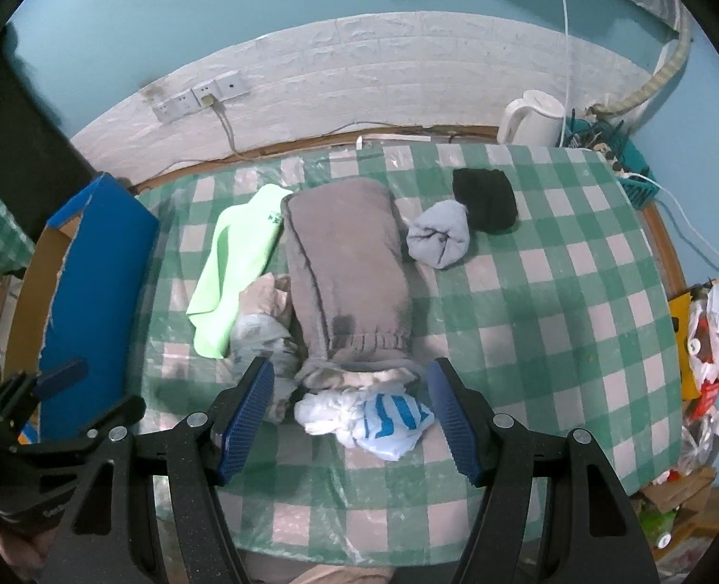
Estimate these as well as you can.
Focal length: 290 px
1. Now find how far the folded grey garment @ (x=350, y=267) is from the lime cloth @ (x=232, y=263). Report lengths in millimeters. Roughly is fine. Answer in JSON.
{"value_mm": 131}
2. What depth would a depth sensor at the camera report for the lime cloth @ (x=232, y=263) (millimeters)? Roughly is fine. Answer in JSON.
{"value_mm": 277}
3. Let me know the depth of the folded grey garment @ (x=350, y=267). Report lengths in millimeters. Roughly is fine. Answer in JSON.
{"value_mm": 232}
